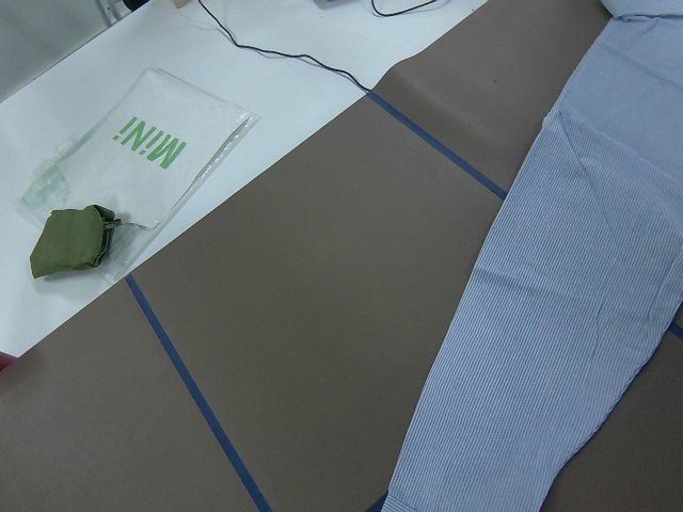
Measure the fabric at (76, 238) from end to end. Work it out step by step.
True size ≈ 12.6 cm
Edge pixels: (37, 245), (112, 232)
Apparent size = √((112 − 37)² + (245 − 232)²) = 76 px
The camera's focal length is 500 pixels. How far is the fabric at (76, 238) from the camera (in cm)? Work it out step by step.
Depth = focal length × true size / apparent size = 500 × 12.6 / 76 = 82.9 cm
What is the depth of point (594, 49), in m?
0.626
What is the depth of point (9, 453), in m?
0.547
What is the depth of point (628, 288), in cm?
48.3
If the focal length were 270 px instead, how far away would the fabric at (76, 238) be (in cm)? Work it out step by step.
Depth = focal length × true size / apparent size = 270 × 12.6 / 76 = 44.8 cm
